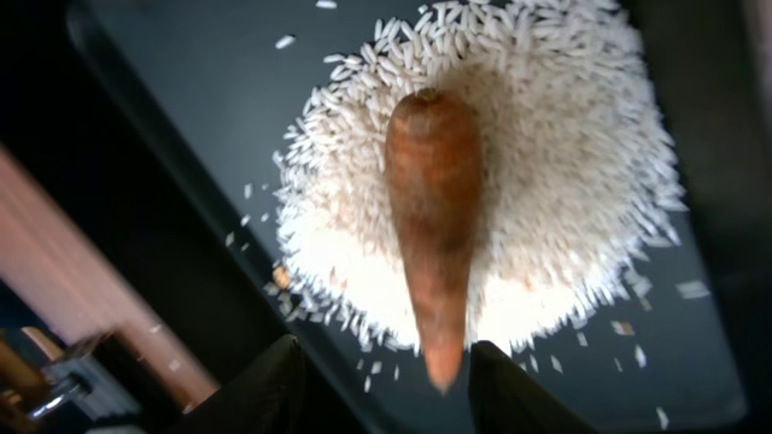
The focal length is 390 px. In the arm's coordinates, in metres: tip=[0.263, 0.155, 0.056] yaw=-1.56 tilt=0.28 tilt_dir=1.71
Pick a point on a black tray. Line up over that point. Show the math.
Black tray: pixel (210, 91)
Spot straight below the gripper: (411, 281)
Offset right in the picture ≈ -0.082 m
Offset up in the picture ≈ 0.048 m
Picture right, in the arm's axes = (cos(yaw), sin(yaw)) = (cos(-1.56), sin(-1.56)) = (0.011, -1.000)
Picture up, in the arm's axes = (-sin(yaw), cos(yaw)) = (1.000, 0.011)
Move = offset right * picture right + offset up * picture up = -0.082 * (0.011, -1.000) + 0.048 * (1.000, 0.011) = (0.047, 0.083) m
Goal = tip + move = (0.263, 0.155) + (0.047, 0.083) = (0.310, 0.238) m
Distance to move = sqrt(0.047^2 + 0.083^2) = 0.095 m
Lined up before the move (within 0.02 m)? 0.095 >= 0.02, so no
